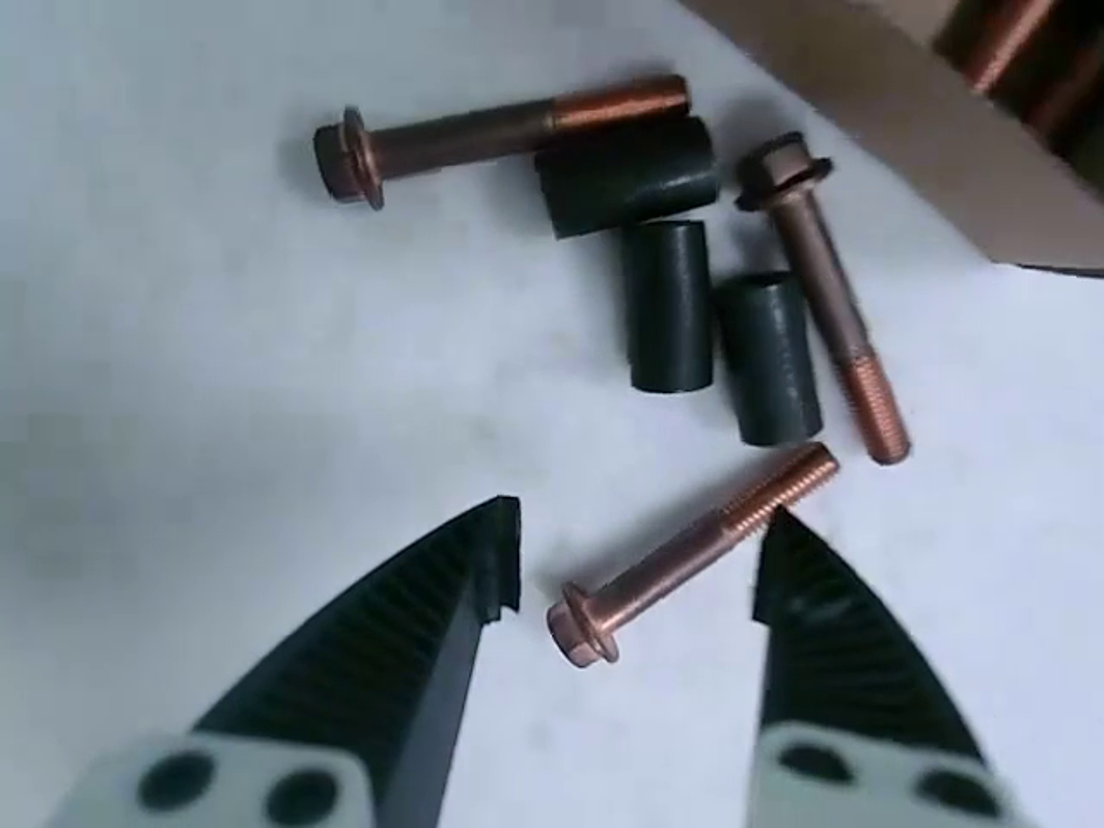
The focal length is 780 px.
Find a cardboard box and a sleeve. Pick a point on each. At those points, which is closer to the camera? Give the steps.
Cardboard box: pixel (897, 95), depth ≈ 12.7 cm
Sleeve: pixel (625, 173), depth ≈ 14.9 cm
Depths: 12.7 < 14.9
Closer: cardboard box
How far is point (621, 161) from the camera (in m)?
0.15
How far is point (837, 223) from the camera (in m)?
0.17
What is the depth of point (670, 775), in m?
0.20
